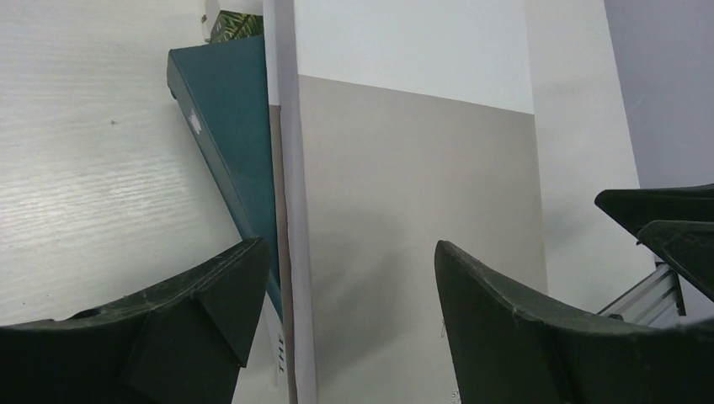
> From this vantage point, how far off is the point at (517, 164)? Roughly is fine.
~0.24m
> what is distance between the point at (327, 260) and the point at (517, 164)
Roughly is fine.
~0.15m
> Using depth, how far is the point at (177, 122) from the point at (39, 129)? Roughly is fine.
~0.07m
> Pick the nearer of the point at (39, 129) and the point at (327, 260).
the point at (327, 260)
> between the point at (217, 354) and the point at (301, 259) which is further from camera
the point at (301, 259)
